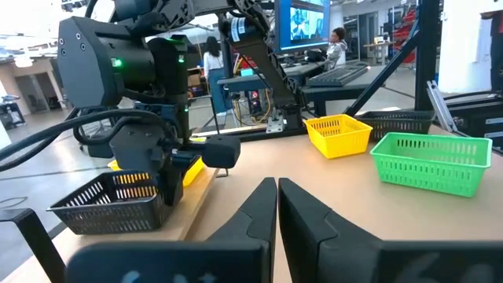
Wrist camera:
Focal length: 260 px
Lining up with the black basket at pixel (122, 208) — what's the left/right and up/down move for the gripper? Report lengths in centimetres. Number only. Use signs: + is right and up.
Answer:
[-19.6, -15.2]
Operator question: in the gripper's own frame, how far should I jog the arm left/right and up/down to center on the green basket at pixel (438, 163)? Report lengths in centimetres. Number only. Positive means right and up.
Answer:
[30.4, -12.2]
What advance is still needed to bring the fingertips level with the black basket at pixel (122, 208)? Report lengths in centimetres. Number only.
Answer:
20.8
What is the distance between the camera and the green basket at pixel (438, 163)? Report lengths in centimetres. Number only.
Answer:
42.9
